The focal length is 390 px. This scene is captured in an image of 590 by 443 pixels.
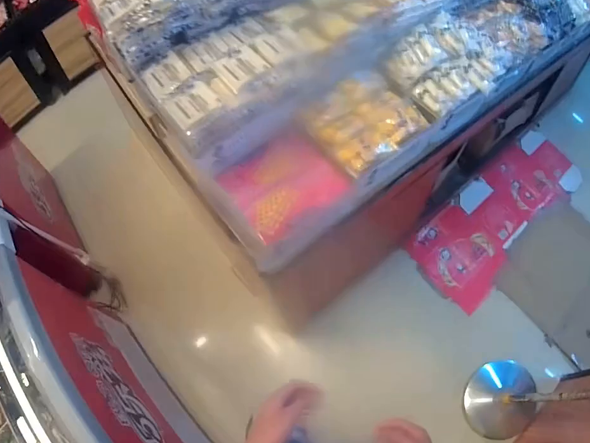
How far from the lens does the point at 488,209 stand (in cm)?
169.7

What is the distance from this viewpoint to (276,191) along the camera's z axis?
0.895 metres

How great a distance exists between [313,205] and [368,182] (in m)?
0.168

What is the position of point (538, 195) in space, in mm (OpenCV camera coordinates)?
(1211, -148, 1682)

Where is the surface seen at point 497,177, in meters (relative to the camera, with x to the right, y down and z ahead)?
(1.024, -0.238, 1.794)

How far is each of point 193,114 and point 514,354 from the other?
1630mm

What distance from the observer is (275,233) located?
86.3cm

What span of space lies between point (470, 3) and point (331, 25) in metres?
0.566

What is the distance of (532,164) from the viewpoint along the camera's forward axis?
1.812 metres

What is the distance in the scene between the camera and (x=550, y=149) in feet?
6.061

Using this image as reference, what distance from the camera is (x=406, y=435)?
0.495 m

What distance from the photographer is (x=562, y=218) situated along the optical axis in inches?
62.66

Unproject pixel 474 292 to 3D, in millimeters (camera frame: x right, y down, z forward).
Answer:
(785, 311, 1573)

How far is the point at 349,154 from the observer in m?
0.876

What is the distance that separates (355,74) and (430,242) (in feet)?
3.205

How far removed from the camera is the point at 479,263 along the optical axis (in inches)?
62.88
